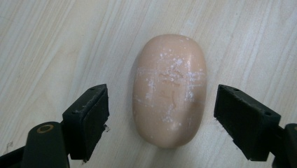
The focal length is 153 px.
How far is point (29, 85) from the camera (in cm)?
15.3
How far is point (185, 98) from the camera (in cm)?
11.3
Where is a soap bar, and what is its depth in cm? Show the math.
Location: (169, 90)
Edge pixels: (169, 34), (169, 147)
Size in pixels = 147 - 34 = 113 px
Real size ≈ 9.0 cm
Depth = focal length * real size / size in pixels = 153 * 9.0 / 113 = 12.2 cm
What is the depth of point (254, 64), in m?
0.135
